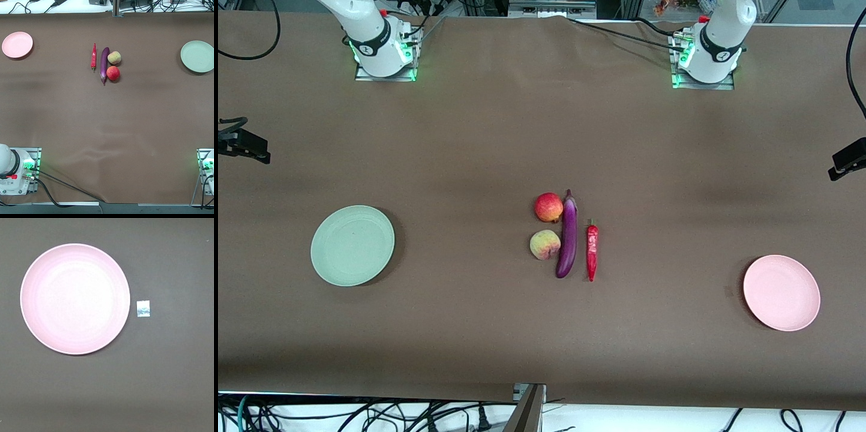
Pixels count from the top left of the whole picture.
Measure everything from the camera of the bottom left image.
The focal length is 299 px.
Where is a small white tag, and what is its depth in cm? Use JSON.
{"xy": [144, 310], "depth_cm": 56.3}
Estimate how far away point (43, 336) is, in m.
0.545
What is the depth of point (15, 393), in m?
0.570
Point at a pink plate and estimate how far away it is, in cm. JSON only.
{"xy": [75, 297], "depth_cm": 55.5}
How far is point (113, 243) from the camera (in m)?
0.554
